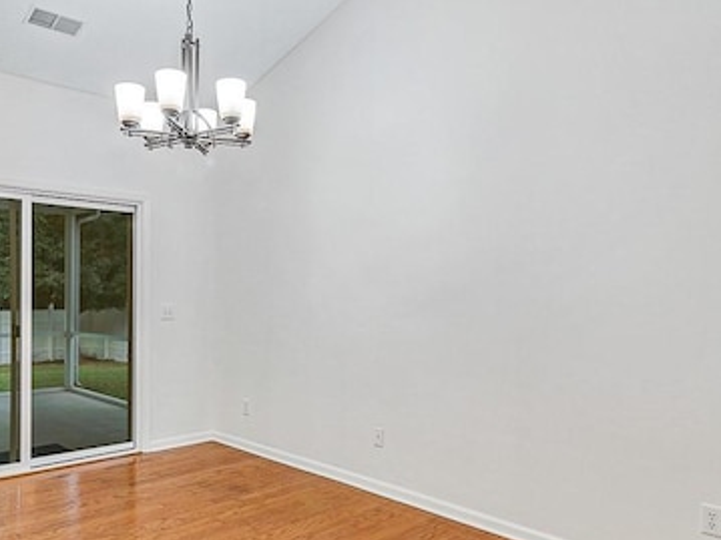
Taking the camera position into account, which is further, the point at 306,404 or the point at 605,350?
the point at 306,404

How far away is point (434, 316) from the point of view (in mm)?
3863

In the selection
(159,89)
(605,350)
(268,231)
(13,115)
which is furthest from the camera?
(268,231)

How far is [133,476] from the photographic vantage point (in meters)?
4.17

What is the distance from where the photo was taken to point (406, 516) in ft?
12.1

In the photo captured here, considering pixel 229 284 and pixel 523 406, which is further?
pixel 229 284

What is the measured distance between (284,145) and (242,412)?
2.23 meters

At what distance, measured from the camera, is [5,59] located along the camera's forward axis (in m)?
3.96

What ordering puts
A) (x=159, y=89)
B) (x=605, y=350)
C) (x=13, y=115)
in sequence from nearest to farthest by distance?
(x=159, y=89) < (x=605, y=350) < (x=13, y=115)

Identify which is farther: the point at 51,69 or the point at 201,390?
the point at 201,390

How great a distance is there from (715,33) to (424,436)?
98.6 inches

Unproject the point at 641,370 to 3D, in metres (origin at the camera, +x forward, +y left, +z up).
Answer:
(3.10, -1.30, -0.49)

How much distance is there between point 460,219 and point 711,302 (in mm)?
1338

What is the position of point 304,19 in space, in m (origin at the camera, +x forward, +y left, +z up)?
(4.56, 0.43, 1.80)

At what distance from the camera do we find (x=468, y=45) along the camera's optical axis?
381 centimetres

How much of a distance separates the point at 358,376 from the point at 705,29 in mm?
2643

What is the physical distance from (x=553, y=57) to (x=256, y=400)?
3224 millimetres

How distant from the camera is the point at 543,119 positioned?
3.48m

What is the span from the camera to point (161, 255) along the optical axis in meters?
5.00

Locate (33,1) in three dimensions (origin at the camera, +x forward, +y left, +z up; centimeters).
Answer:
(364, 201, 165)

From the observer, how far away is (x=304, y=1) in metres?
4.39

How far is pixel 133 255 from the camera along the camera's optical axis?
16.0 ft

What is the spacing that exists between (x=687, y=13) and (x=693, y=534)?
233 centimetres
